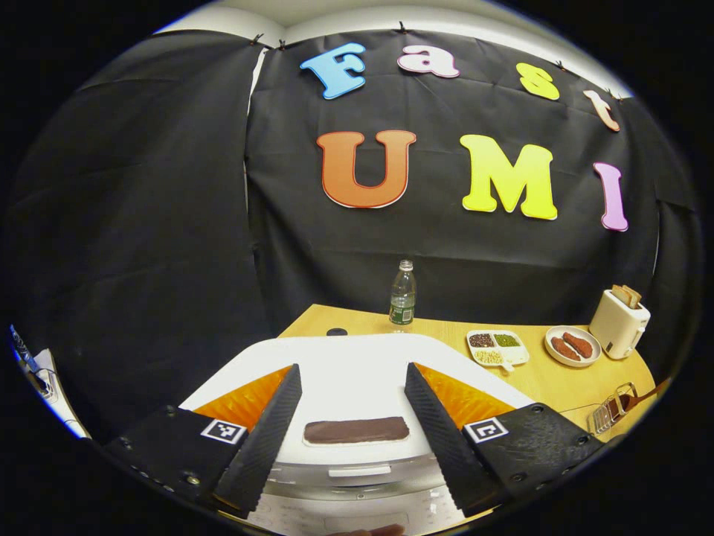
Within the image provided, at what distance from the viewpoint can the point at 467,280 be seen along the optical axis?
0.690 meters

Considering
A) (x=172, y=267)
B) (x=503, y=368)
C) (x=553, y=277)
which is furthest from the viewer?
(x=553, y=277)

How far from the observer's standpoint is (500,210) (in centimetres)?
61.5

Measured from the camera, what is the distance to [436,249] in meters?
0.687

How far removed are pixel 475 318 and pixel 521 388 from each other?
40.0 cm

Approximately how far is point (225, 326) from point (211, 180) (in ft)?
1.787

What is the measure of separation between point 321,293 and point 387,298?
0.730ft

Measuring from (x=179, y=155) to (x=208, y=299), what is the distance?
0.522m

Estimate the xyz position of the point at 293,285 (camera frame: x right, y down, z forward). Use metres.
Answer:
(-0.222, 0.069, 0.804)

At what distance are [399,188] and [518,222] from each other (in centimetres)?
40.0

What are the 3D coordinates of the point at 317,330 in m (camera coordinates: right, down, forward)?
(-0.109, 0.192, 0.619)

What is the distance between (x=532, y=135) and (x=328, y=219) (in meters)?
0.789

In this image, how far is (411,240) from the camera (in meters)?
0.694

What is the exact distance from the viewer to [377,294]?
29.92 inches

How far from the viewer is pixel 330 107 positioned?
2.040ft

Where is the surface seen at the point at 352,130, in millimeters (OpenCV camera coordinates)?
(-17, -497, 636)

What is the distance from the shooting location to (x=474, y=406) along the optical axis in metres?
0.081

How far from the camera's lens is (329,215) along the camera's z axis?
711 mm

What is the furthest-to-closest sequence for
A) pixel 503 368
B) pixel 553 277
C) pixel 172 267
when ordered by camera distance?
pixel 553 277
pixel 172 267
pixel 503 368

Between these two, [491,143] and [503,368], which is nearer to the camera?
[503,368]

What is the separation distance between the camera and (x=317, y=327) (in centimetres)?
63.7

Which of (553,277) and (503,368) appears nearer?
(503,368)

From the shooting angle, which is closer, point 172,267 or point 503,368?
point 503,368
